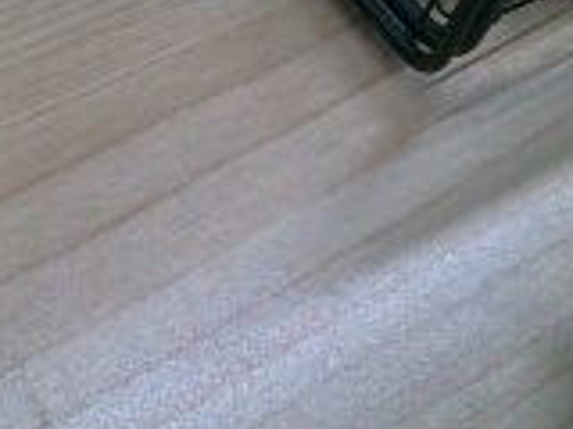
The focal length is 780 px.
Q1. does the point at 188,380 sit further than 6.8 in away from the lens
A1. Nope

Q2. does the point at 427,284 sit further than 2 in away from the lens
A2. Yep

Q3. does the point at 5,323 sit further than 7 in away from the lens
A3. Nope

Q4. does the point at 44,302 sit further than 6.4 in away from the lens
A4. Nope

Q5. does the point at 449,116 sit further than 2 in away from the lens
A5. Yep

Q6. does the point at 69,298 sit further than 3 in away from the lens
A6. Yep

